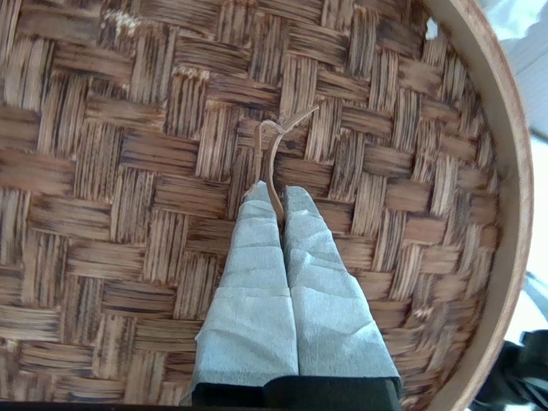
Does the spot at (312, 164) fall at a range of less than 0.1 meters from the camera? no
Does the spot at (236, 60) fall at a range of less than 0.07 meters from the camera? no
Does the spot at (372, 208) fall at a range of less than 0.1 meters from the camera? no
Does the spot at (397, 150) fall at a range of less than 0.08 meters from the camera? no
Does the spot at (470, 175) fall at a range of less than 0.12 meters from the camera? no
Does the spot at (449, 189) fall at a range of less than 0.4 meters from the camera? yes
